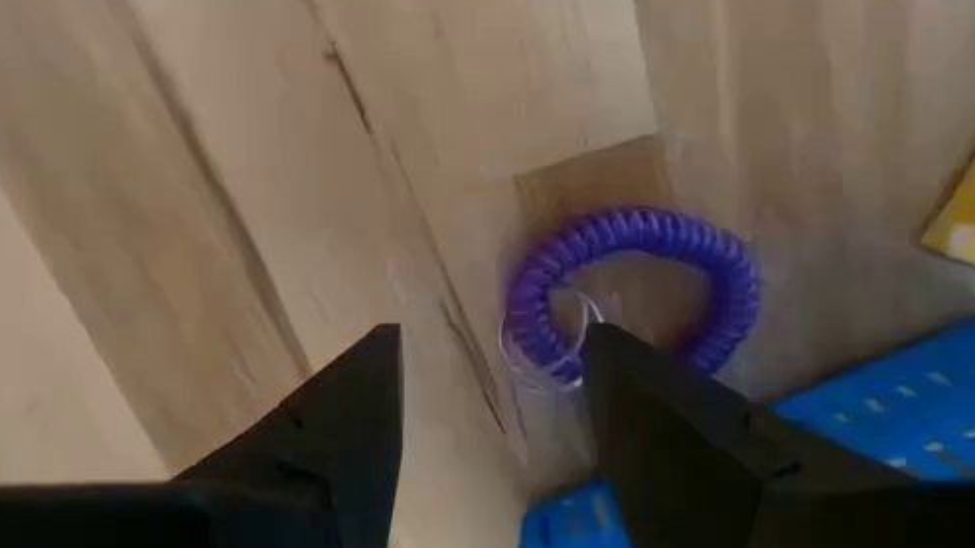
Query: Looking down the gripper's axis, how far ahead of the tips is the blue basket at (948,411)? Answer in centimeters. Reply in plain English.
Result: The axial distance from the jaws to the blue basket at (948,411) is 1.2 cm.
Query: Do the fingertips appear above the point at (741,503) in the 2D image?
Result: Yes.
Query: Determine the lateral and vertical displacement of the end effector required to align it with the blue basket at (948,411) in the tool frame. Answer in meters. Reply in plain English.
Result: In the tool frame, pointing the fingers straight at the blue basket at (948,411) calls for a shift of 0.091 m right and 0.023 m down.
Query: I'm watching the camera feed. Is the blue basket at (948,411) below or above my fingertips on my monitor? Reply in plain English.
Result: The blue basket at (948,411) appears below the fingertips in the photo.
